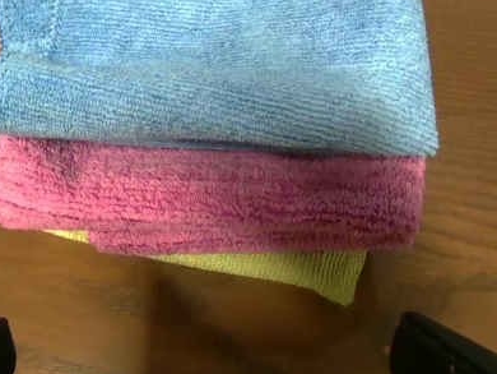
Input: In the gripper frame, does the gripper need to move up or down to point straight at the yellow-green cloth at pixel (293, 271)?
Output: down
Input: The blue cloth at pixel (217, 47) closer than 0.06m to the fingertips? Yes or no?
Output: no
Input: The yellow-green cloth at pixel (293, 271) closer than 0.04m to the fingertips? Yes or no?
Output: no
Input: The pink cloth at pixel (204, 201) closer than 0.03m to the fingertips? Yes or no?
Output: no
